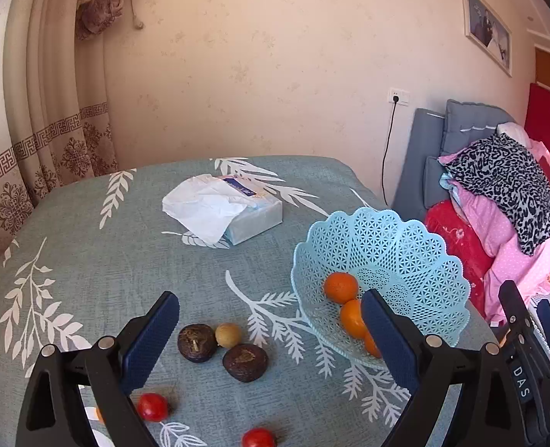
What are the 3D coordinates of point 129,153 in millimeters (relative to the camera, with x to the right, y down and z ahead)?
(-697, -337, 947)

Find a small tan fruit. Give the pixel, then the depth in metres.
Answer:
[228, 334], 0.202 metres

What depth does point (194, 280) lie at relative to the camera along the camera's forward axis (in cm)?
27.2

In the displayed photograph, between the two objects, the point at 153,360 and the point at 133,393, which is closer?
the point at 153,360

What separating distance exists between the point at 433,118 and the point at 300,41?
3.094ft

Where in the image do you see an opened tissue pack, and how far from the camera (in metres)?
(226, 211), 0.302 metres

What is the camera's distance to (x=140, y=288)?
0.831 feet

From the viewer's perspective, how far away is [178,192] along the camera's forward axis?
0.318 meters

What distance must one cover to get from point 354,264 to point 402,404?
192 mm

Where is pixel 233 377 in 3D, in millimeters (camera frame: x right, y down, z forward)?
(-37, 137, 176)

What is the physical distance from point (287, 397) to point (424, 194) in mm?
1494

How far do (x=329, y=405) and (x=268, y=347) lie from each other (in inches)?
3.39

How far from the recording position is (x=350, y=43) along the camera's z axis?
89.3cm

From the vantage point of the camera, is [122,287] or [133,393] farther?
[122,287]

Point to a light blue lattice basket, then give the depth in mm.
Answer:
(418,249), 282 mm

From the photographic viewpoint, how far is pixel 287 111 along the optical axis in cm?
105.5

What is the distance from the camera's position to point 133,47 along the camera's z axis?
67.0cm

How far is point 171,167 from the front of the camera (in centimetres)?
45.3

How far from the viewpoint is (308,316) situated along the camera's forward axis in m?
0.196

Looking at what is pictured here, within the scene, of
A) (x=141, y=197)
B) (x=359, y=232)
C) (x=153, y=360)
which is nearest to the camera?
(x=153, y=360)
